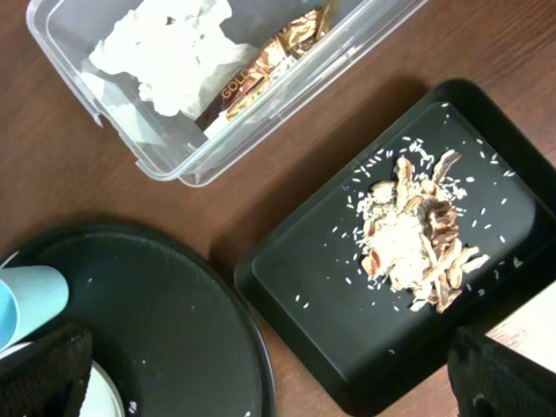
From this vantage point, how far off is the surface at 224,255? Report lengths in inches.
Answer: Depth: 15 inches.
From this vantage point, how far off is the surface at 254,268? Report lengths in inches.
Answer: Depth: 15 inches.
From this vantage point, how far off is the surface at 182,330? Report lengths in inches.
Answer: Depth: 15 inches.
From this vantage point, how far off is the surface at 312,63? Report lengths in inches.
Answer: Depth: 12 inches.
From this vantage point, how far off is the surface at 228,198? Report lengths in inches.
Answer: Depth: 15 inches.
From this vantage point, how far off is the surface at 438,153? Report lengths in inches.
Answer: Depth: 14 inches.
How far does the camera sit from the surface at 290,218? Report lengths in inches.
Answer: Its depth is about 14 inches.
How much distance lies between the surface at 438,153 and the surface at 228,198, point to point? Report lengths in inches.
Answer: 8 inches or so.
